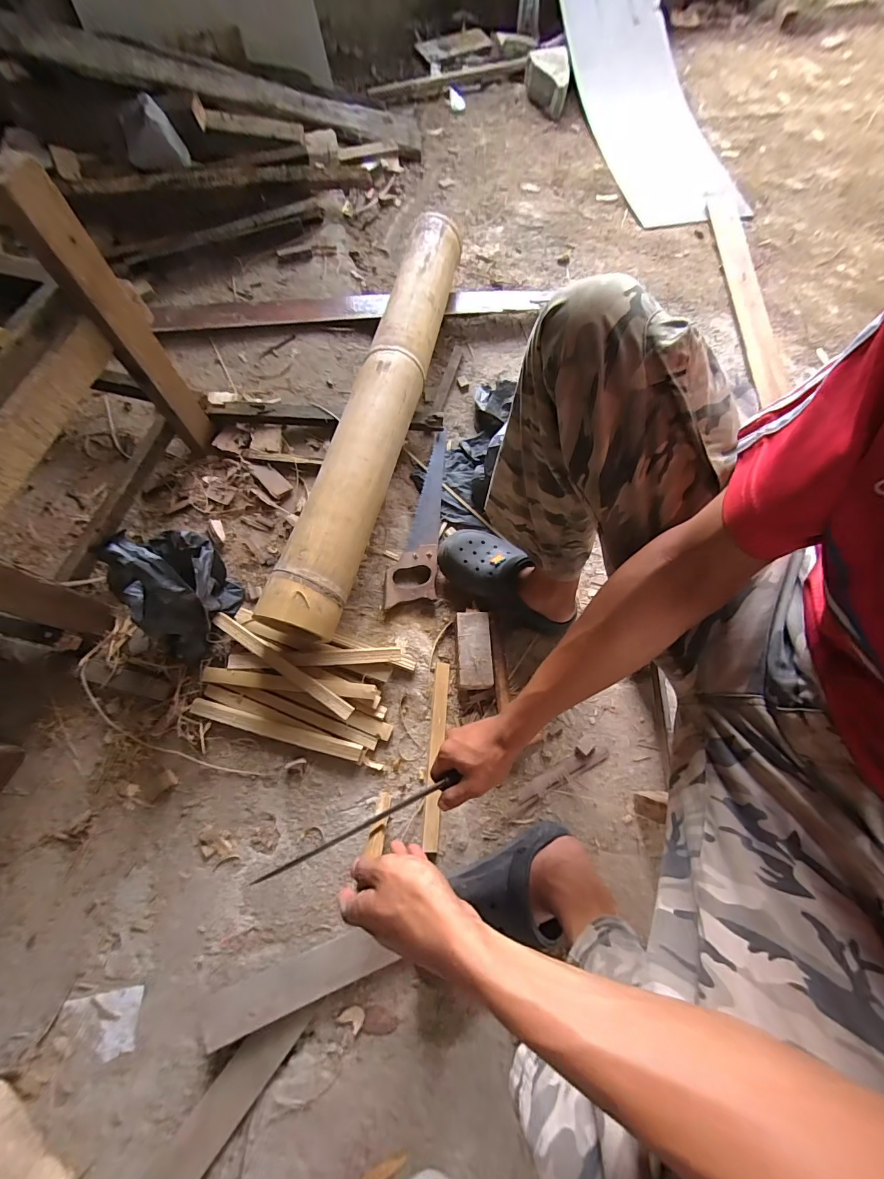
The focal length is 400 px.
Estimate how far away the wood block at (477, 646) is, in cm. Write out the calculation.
Edges: (473, 610), (475, 692)
Physical size ≈ 14.4 cm
Size in pixels = √((475 - 473)² + (692 - 610)²) = 82 px
Distance = focal length · physical size / size in pixels = 400 · 14.4 / 82 = 70.2 cm
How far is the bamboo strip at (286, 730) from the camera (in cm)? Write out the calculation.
Edges: (189, 705), (363, 756)
Physical size ≈ 28.2 cm
Size in pixels = √((363 - 189)² + (756 - 705)²) = 181 px
Distance = focal length · physical size / size in pixels = 400 · 28.2 / 181 = 62.3 cm
